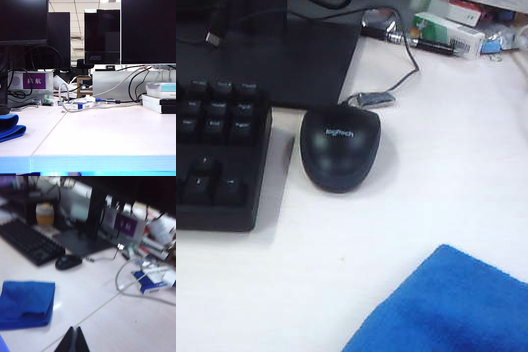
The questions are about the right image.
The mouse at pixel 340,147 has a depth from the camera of 320 millimetres.
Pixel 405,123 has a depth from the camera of 416 millimetres.
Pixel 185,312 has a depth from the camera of 232 millimetres.
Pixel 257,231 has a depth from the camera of 286 millimetres.
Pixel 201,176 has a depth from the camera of 280 millimetres.
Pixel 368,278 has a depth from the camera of 265 millimetres.
